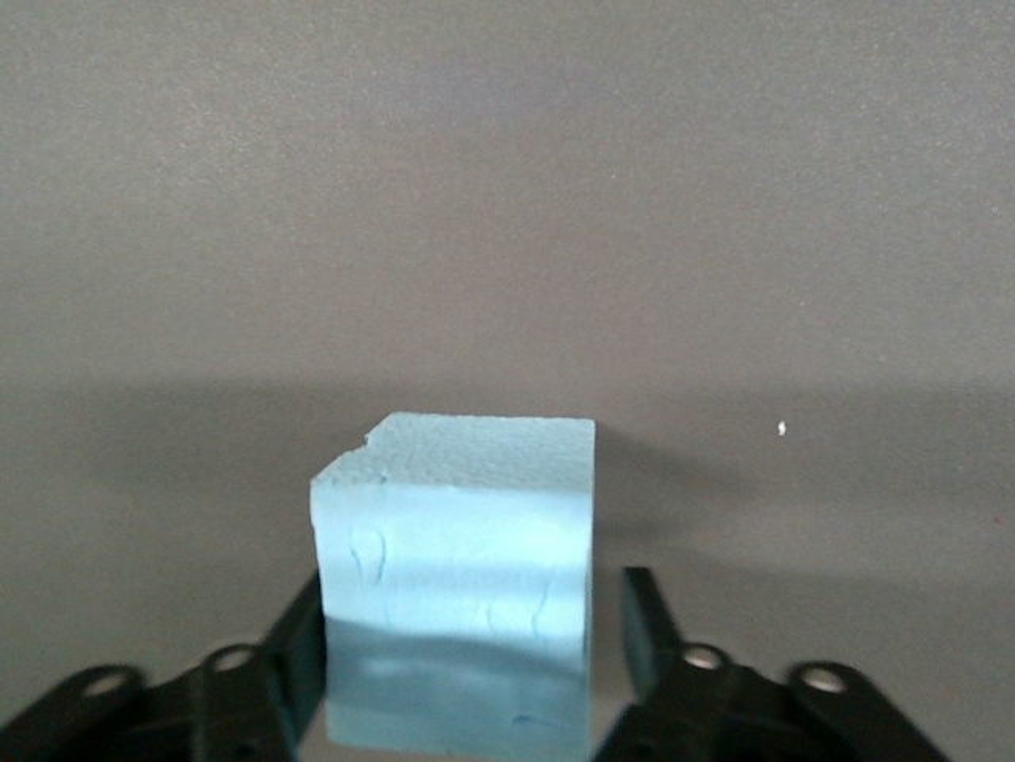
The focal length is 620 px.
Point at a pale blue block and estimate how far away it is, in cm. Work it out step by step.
Location: (452, 524)
Edges: (322, 585), (589, 589)
Span in the image = sqrt((589 - 322)^2 + (589 - 585)^2) = 267 px
Physical span ≈ 5.4 cm
Depth = focal length * physical span / span in the image = 620 * 5.4 / 267 = 12.5 cm
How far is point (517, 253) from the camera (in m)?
0.17
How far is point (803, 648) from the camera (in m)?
0.18
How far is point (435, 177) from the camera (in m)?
0.17
